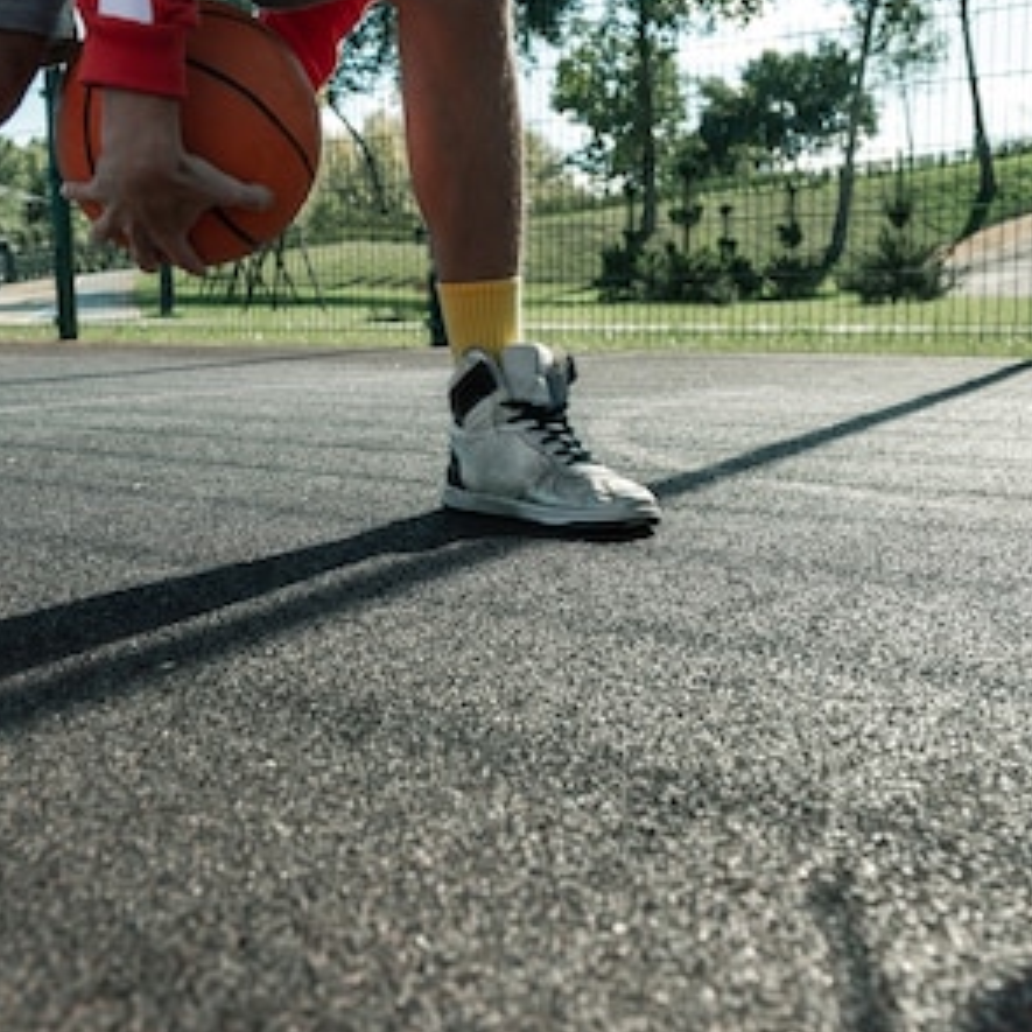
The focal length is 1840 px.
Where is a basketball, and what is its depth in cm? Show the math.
Location: (225, 127)
Opposite edges: (61, 106), (320, 141)
Apparent size = √((320 - 61)² + (141 - 106)²) = 261 px
Real size ≈ 22.2 cm
Distance from the camera = focal length × real size / apparent size = 1840 × 22.2 / 261 = 156.5 cm
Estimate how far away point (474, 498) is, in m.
1.747
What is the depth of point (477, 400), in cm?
174.9
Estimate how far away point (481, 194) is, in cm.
170.8
